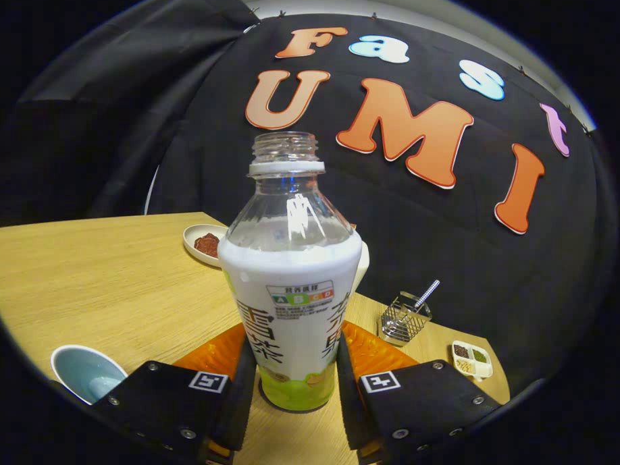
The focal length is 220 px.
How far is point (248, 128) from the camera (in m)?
0.657
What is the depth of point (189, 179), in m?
0.787
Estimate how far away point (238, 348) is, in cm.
10.1
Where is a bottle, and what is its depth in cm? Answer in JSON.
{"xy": [290, 244], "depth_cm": 7.3}
